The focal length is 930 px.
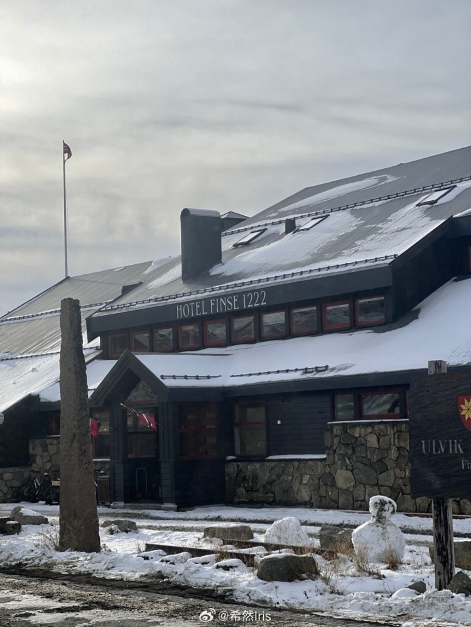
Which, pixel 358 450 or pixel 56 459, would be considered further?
pixel 56 459

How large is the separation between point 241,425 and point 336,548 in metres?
12.2

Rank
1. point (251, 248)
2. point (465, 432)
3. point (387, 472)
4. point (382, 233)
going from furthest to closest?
point (251, 248) → point (382, 233) → point (387, 472) → point (465, 432)

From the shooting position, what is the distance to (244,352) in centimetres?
2927

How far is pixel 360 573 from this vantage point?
13.4 meters

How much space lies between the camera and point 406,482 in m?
22.3

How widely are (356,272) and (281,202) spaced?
1594cm

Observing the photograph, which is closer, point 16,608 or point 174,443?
point 16,608

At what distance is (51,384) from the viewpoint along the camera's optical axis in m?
34.4

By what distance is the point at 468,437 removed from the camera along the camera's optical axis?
11.6 meters

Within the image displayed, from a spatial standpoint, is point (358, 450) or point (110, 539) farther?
point (358, 450)

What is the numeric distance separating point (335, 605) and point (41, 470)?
22843 mm

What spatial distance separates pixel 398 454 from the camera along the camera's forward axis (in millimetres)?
22641

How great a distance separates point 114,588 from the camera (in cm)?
1345

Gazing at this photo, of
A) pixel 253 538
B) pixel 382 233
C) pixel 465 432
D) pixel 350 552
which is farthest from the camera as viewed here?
pixel 382 233

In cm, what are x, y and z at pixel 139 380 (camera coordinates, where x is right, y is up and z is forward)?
(-289, -203, 2819)

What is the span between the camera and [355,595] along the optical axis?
12.0 m

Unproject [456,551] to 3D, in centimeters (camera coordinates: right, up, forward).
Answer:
(341, -368, 1439)

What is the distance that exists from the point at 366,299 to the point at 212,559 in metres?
13.6

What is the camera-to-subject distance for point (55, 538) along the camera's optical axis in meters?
18.1

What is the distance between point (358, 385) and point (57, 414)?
13481 millimetres

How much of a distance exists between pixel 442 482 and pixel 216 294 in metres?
19.2

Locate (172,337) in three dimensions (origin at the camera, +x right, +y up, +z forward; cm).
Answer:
(-218, -83, 3225)
